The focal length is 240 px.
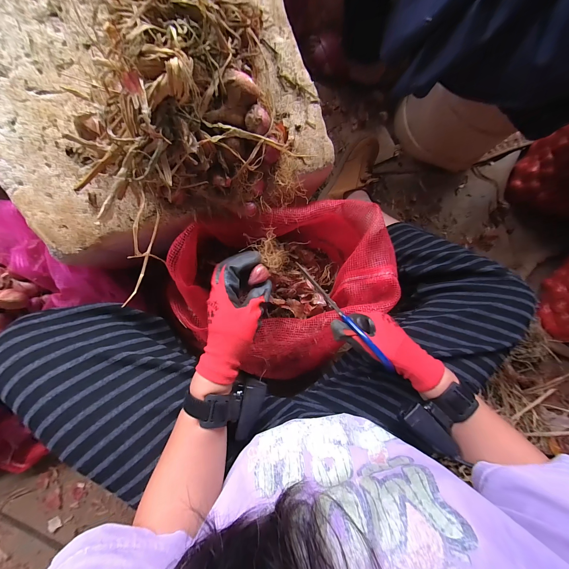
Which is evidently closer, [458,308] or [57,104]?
[57,104]

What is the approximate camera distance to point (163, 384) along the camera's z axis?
0.332 meters

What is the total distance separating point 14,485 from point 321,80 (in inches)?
51.45

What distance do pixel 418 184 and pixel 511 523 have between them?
0.798m

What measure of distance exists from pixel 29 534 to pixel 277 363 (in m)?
0.726

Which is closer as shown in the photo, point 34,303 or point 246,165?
point 246,165

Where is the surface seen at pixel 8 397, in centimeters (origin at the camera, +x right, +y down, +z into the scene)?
(-33.5, 13.7, 29.3)

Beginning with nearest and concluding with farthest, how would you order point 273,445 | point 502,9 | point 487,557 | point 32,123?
point 487,557, point 273,445, point 32,123, point 502,9

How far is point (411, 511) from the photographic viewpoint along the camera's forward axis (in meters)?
0.201

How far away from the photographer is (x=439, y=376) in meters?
0.320

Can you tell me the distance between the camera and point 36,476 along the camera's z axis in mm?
570

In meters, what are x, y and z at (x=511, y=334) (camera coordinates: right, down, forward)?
(0.366, 0.081, 0.390)

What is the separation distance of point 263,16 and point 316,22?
1.657 ft

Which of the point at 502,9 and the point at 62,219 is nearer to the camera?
the point at 62,219

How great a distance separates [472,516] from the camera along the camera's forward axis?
0.195m

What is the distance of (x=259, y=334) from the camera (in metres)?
0.423

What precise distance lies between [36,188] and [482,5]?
687 mm

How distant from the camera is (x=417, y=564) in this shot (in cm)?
17.3

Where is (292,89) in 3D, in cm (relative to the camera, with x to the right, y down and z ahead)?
(1.2, -29.6, 36.7)

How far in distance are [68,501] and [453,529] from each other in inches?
32.11

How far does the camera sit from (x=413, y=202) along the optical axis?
765 mm

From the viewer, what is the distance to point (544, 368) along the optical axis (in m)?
0.731

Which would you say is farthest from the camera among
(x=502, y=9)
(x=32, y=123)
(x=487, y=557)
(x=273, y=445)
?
(x=502, y=9)
